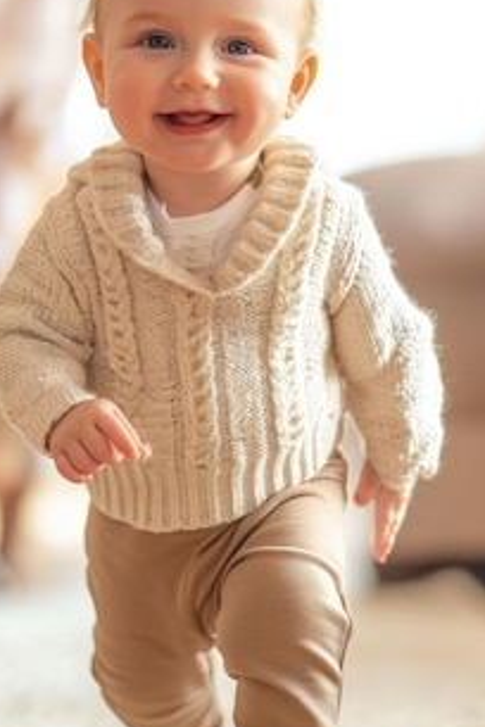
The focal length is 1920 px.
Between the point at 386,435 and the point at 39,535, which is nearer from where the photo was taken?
the point at 386,435

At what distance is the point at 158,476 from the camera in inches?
44.1

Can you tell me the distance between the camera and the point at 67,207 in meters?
1.14

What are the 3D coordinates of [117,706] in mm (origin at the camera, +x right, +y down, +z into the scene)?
(-76, 210, 1180)

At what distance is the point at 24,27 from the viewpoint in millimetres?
2196

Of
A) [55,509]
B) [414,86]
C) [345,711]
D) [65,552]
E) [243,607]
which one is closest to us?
[243,607]

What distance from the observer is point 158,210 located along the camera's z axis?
1135 millimetres

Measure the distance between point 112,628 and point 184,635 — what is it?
0.04 meters

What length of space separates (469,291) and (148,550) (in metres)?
0.98

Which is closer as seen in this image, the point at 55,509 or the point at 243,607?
the point at 243,607

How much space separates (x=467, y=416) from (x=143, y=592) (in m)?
0.97

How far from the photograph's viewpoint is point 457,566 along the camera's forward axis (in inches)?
87.6

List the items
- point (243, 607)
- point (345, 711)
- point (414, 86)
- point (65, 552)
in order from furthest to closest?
point (414, 86) > point (65, 552) > point (345, 711) > point (243, 607)

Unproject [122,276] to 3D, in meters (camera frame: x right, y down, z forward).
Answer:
(-0.07, -0.05, 1.11)

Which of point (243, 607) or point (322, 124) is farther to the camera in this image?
point (322, 124)

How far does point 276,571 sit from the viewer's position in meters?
1.08

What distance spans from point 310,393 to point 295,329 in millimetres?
42

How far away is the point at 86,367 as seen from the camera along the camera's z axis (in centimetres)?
114

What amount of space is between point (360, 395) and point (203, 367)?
12 cm

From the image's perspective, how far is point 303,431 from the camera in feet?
3.71

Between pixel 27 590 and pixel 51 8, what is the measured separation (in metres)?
0.67

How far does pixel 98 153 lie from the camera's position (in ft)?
3.76

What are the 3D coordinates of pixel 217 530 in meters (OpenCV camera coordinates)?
(-0.01, 0.10, 1.13)
